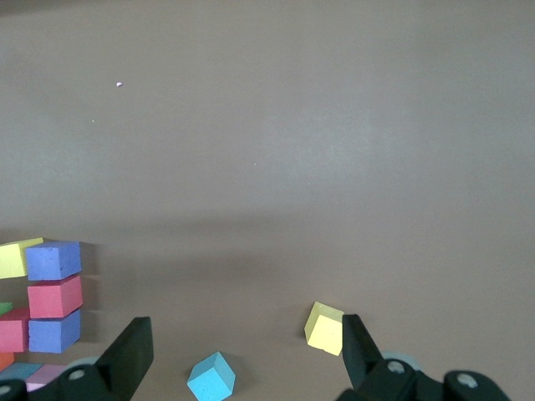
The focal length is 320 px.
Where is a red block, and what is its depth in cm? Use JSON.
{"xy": [54, 298], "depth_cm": 57.2}
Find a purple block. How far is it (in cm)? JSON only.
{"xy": [54, 259], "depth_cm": 56.5}
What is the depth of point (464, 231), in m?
0.600
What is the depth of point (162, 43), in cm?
59.0
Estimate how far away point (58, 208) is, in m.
0.621
